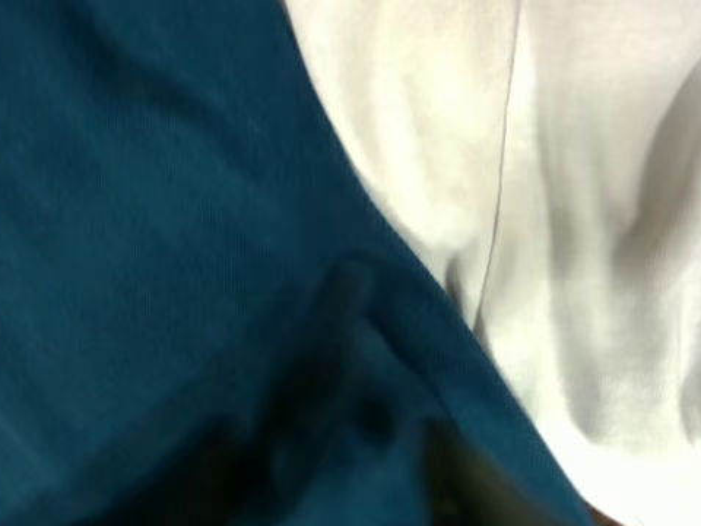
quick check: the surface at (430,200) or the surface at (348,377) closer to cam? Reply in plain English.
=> That's the surface at (430,200).
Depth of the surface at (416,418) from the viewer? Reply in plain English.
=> 131 millimeters, roughly.
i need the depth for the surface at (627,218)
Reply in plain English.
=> Roughly 106 millimeters.
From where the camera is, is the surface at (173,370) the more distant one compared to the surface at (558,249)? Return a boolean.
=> True
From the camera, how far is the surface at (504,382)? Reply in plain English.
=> Its depth is about 126 millimeters.
